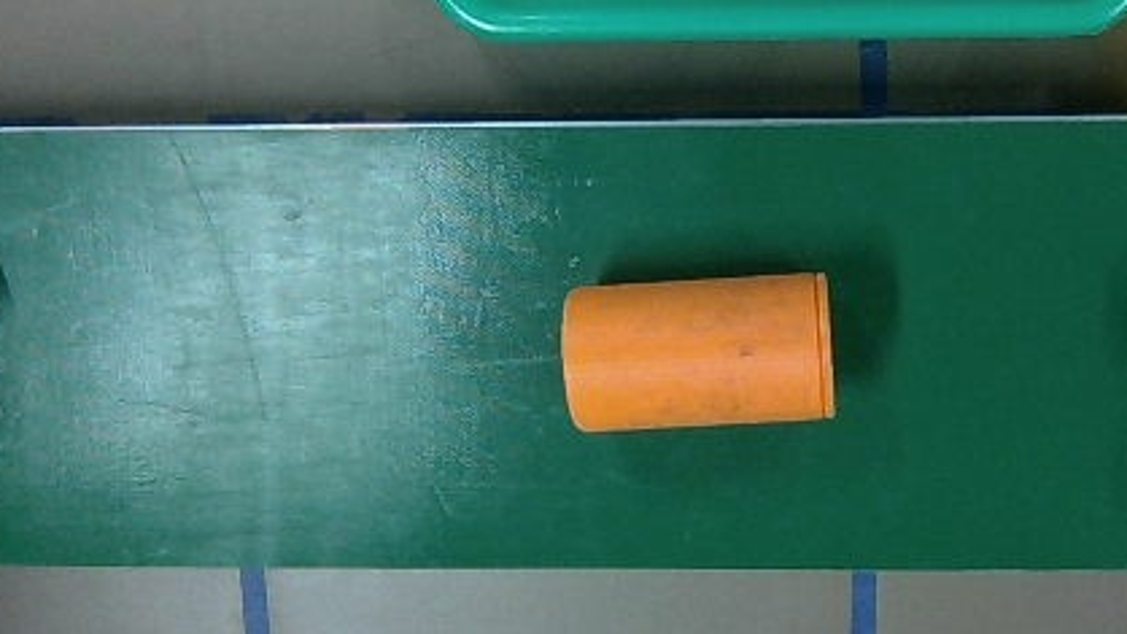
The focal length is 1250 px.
width of the orange cylinder seen at <696, 352> in scene: 44 millimetres
the orange cylinder seen at <696, 352> len: 80 millimetres
